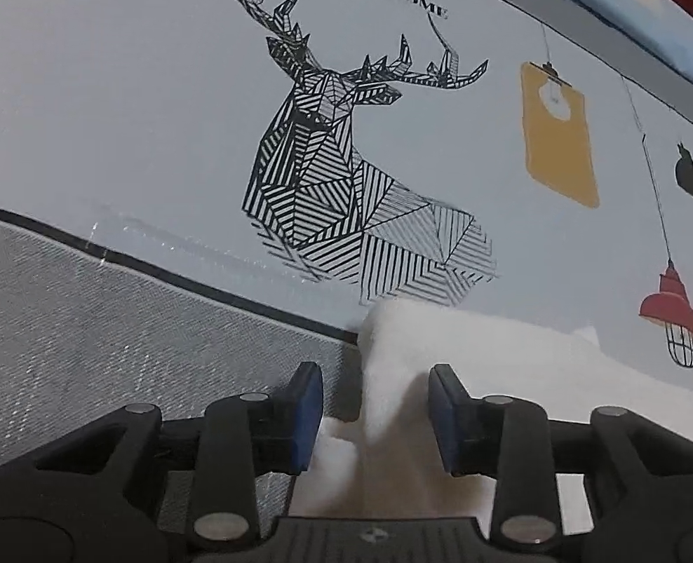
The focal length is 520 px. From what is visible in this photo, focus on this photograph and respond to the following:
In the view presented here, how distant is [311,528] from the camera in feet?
0.208

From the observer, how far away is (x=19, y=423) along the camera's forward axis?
0.150 m

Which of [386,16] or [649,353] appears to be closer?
[649,353]

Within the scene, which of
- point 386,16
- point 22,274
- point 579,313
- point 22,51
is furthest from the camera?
point 386,16

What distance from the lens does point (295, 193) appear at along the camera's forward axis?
0.229 meters

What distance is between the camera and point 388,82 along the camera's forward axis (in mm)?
283

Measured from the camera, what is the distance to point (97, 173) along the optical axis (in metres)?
0.198

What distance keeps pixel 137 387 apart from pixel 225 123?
0.127 meters

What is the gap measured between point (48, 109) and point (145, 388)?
0.438 ft

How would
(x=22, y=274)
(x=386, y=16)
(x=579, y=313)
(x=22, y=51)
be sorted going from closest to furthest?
(x=22, y=274)
(x=22, y=51)
(x=579, y=313)
(x=386, y=16)

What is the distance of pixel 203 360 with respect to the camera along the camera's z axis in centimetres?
18.5

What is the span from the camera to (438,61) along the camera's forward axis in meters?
0.309

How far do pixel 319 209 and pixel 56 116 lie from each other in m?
0.129

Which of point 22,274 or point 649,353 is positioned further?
point 649,353

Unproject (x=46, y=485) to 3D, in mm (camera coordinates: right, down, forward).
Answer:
(-45, 31, 65)

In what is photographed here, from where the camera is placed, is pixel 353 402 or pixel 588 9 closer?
pixel 353 402

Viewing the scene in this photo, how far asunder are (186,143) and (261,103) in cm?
4.6

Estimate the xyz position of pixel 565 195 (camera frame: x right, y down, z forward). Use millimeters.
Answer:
(135, -52, 300)

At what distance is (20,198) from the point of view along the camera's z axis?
18.1 centimetres

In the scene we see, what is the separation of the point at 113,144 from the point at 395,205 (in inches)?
5.24

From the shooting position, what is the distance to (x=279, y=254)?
0.702 feet

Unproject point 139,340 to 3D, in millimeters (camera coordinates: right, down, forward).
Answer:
(-75, 22, 179)
